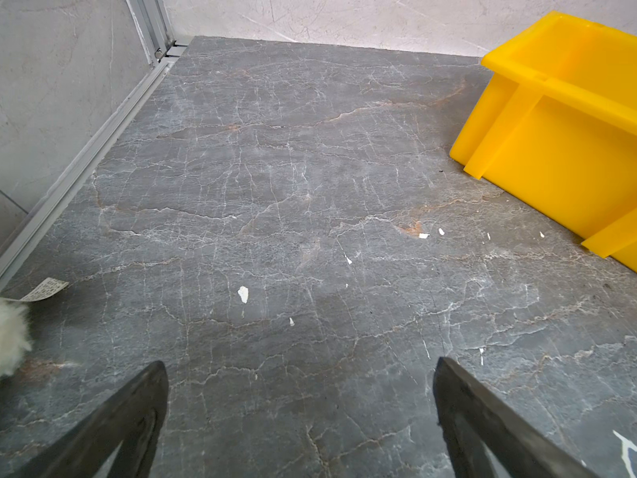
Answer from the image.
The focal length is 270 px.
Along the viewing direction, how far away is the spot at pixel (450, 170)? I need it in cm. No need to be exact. 23 centimetres.
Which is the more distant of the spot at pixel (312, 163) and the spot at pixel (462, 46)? The spot at pixel (462, 46).
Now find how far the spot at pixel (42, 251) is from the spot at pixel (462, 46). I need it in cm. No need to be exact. 50 centimetres.
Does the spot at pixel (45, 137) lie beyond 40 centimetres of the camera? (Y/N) N.
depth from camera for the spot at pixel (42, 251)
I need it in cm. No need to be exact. 17 centimetres.
